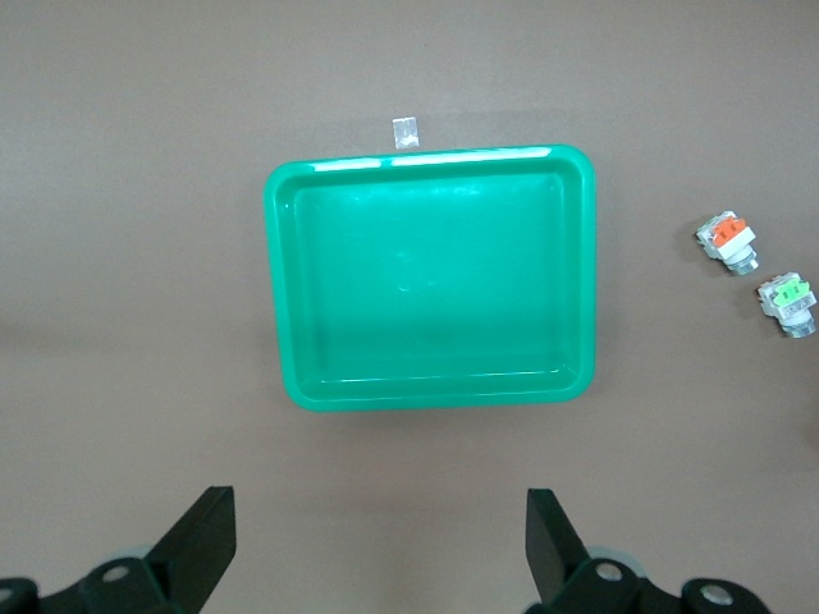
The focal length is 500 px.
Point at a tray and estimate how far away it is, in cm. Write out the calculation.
Pixel: (430, 274)
Edges: (272, 289), (595, 271)
Size in pixels = √((595 − 272)² + (289 − 271)²) = 324 px
Real size ≈ 33.2 cm
Distance from the camera = focal length × real size / size in pixels = 500 × 33.2 / 324 = 51.2 cm
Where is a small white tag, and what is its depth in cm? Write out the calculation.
Pixel: (406, 131)
Edges: (403, 117), (408, 149)
Size in pixels = √((408 − 403)² + (149 − 117)²) = 32 px
Real size ≈ 3.2 cm
Distance from the camera = focal length × real size / size in pixels = 500 × 3.2 / 32 = 50.0 cm
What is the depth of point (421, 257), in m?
0.53
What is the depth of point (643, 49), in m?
0.48
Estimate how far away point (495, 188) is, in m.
0.52
